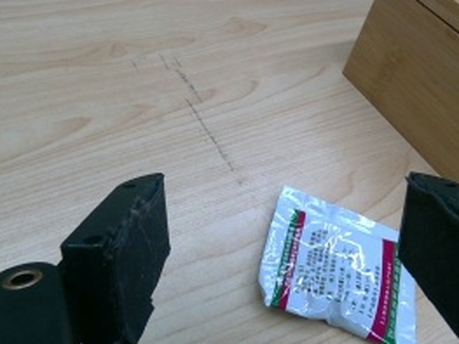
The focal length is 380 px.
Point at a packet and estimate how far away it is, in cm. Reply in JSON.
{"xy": [335, 278], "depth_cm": 17.9}
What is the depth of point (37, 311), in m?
0.062
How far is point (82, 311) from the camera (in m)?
0.075
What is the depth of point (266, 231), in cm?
20.0
